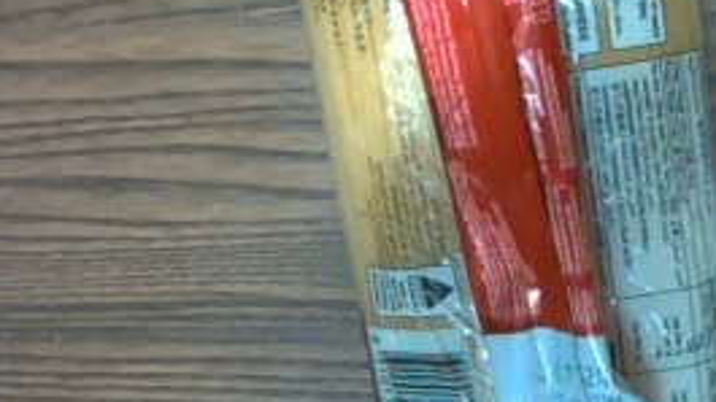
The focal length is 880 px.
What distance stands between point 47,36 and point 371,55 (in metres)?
0.100

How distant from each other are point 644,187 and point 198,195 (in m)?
0.116

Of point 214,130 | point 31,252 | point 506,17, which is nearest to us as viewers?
point 506,17

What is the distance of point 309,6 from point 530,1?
5.2cm

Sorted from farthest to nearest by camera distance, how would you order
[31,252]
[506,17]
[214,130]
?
1. [31,252]
2. [214,130]
3. [506,17]

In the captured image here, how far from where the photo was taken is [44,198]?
246mm

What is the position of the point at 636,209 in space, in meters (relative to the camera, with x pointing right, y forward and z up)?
(0.056, 0.170, -0.002)

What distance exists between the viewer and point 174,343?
9.65 inches

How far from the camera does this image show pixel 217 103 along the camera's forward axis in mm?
226

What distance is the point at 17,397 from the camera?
0.864 ft

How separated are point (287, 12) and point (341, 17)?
0.037 m

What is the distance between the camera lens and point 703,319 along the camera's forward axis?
17.6 cm

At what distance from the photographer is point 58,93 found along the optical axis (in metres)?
0.238

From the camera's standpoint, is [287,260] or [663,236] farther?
[287,260]

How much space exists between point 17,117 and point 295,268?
0.084 m

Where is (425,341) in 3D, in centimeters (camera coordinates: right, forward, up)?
(1.5, 19.1, -3.0)

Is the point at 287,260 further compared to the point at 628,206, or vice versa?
the point at 287,260

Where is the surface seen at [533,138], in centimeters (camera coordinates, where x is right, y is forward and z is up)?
(3.4, 16.5, 1.2)

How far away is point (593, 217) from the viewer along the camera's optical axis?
0.169 m

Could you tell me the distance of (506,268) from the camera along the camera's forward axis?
17.4 cm

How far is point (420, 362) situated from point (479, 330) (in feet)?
0.062

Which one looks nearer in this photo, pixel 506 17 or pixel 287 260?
pixel 506 17

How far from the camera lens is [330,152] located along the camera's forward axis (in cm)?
19.9
